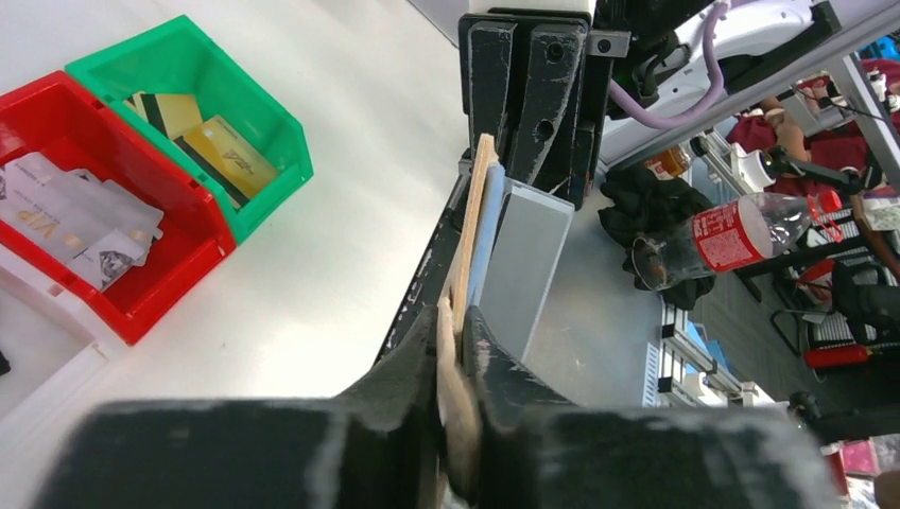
Question for the scene: gripper goes 30 centimetres ahead in its facing direction — is the red bin at pixel (159, 292) still beyond it?
Answer:
No
How far forward must the end effector still travel before its fingertips come level with the green bin at pixel (272, 138)?
Answer:
31.7 centimetres
need to line the fingers up with the green bin at pixel (272, 138), which way, left or right?
Answer:
Left
Relative to where the hand is now, is the red bin at pixel (159, 292) left or right?
Answer:
Left
